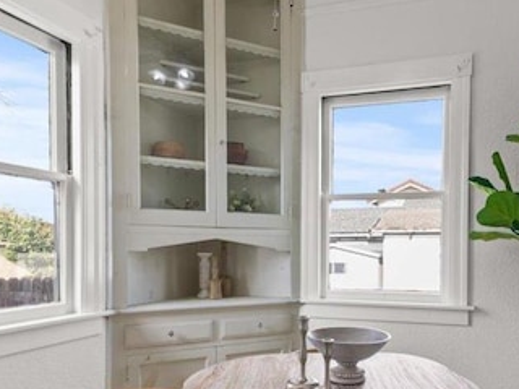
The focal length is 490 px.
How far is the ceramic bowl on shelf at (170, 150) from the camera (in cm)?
271.3
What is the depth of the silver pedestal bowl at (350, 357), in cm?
156.4
